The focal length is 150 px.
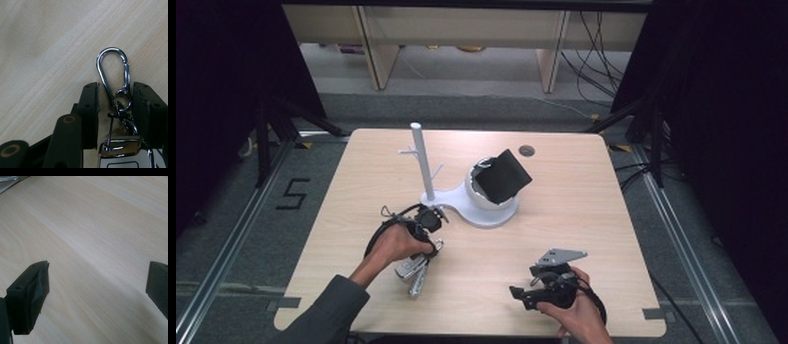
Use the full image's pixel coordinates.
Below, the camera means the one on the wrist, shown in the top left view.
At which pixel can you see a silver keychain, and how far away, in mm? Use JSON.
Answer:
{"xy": [114, 75], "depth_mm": 108}

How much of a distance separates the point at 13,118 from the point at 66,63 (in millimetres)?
58

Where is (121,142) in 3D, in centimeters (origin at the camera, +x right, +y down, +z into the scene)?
(2.2, 3.5, 8.8)

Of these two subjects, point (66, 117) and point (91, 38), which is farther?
point (91, 38)

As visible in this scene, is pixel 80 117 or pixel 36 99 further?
pixel 36 99

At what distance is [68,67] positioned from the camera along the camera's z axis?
0.11 metres

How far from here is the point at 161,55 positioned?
0.10 metres

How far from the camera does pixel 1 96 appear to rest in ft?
0.40

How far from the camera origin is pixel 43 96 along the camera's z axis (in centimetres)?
11.7

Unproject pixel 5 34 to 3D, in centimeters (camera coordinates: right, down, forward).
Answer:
(-5.6, -3.6, 11.7)

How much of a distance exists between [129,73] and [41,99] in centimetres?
6.7

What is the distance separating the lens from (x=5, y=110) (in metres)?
0.12

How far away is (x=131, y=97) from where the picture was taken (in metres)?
0.10

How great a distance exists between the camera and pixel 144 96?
0.07 m

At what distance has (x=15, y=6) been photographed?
0.11 m

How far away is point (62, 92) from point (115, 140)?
51 mm

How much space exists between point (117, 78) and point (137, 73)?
15 millimetres
